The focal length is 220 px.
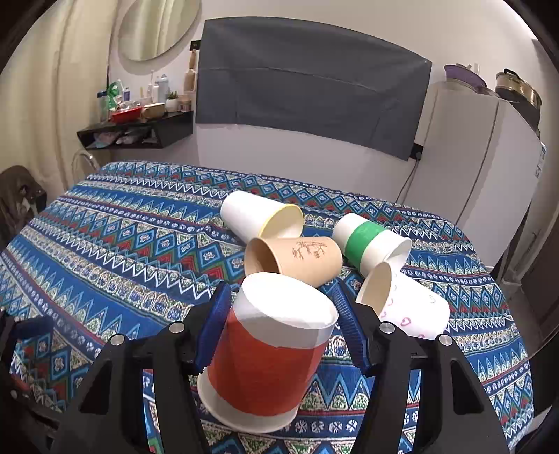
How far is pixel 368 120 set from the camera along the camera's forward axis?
0.878 meters

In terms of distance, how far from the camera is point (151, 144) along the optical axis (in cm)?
80.4

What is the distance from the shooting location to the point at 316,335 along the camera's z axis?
88 millimetres

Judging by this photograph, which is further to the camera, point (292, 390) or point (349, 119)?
point (349, 119)

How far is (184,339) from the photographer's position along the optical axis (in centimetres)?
6.8

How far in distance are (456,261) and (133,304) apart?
0.510m

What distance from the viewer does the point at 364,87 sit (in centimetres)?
78.4

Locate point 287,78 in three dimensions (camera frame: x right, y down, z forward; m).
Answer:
(0.042, -0.713, 0.806)

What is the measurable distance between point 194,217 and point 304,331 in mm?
275

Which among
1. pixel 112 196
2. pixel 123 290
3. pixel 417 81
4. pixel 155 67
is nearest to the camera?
pixel 123 290

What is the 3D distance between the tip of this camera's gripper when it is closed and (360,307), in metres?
0.053

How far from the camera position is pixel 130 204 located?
0.315 metres

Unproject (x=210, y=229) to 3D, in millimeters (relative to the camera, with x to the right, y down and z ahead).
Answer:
(-93, -4, 287)

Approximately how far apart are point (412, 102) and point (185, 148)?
1235 millimetres

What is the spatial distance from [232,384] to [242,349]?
26mm

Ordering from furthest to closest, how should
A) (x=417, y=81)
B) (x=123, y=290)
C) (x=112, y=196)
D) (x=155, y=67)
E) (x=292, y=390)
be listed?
1. (x=155, y=67)
2. (x=417, y=81)
3. (x=112, y=196)
4. (x=123, y=290)
5. (x=292, y=390)

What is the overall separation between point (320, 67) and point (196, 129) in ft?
2.324

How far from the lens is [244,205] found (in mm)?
252

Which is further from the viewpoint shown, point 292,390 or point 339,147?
point 339,147

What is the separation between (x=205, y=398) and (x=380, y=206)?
1.426ft

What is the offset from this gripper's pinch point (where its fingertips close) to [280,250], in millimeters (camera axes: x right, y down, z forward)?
(1, -22, 51)

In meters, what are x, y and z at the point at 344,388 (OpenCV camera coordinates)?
(0.058, 0.137, 0.145)

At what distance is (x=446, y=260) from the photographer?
312 millimetres

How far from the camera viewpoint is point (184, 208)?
12.85 inches

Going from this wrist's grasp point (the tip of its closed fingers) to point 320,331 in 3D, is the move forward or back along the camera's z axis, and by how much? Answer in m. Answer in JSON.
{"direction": "back", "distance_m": 0.040}

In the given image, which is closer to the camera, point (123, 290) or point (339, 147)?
point (123, 290)

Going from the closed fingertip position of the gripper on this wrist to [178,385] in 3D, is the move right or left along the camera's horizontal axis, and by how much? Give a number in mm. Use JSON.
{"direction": "left", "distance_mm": 30}
